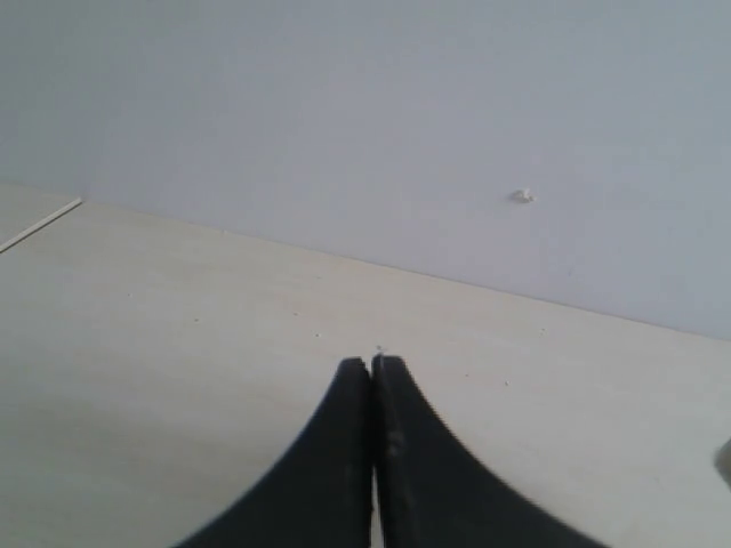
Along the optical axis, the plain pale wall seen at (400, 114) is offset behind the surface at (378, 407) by 51.1 centimetres.
